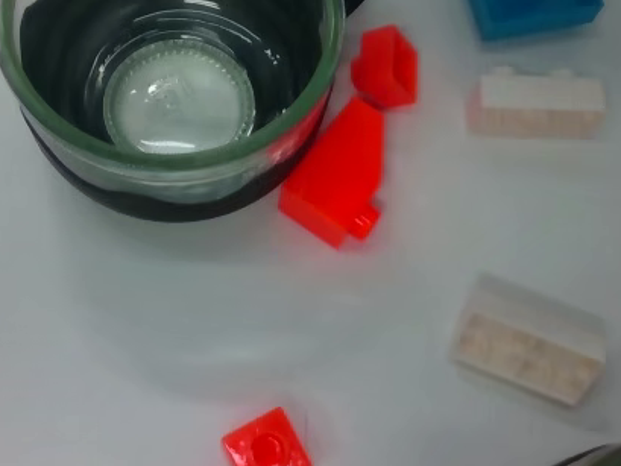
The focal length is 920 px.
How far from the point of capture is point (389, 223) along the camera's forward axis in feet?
0.758

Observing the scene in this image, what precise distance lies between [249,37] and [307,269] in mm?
61

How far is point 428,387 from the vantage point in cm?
22.0

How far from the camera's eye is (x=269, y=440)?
209 millimetres

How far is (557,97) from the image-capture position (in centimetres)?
23.7

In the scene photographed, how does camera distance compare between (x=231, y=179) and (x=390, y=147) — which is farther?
(x=390, y=147)

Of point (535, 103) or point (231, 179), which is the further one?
point (535, 103)

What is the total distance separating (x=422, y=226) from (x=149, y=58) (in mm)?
83

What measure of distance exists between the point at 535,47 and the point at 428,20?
2.9 centimetres

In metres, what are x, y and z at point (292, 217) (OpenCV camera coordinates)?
(-0.005, -0.004, 0.228)

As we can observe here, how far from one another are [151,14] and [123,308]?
7.4cm

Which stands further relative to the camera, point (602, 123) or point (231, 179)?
point (602, 123)

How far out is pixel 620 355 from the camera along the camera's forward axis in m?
0.226

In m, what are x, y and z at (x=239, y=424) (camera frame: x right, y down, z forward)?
(-0.016, 0.044, 0.213)

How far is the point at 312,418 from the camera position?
215 millimetres

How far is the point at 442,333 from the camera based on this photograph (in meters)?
0.224

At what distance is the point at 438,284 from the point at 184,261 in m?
0.062

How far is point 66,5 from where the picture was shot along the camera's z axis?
214mm

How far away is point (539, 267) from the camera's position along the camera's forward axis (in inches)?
9.09

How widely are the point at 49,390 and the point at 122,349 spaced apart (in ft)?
0.061

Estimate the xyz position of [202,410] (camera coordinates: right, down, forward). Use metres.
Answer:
(-0.025, 0.041, 0.213)
